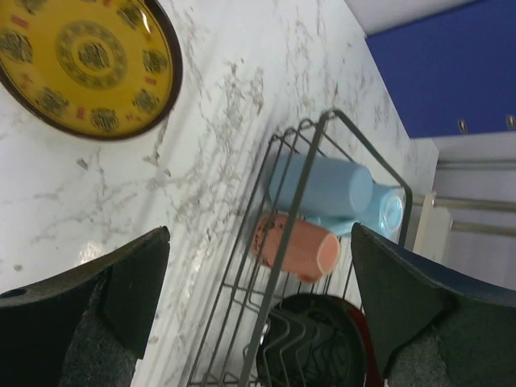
Prompt: Identify the direction, left or right, in which the plate @ (89,64) must move to be horizontally centred in the picture.
A) left
B) right
Response: B

Prompt: Could the fingertips reach the rack @ (293,218) by traveling at most 0.08 m in a straight line?
A) Yes
B) No
Response: B

Prompt: quick one: in the image, would the plate @ (89,64) go down or up to get to the rack @ (293,218)?
A) up
B) down
Response: B

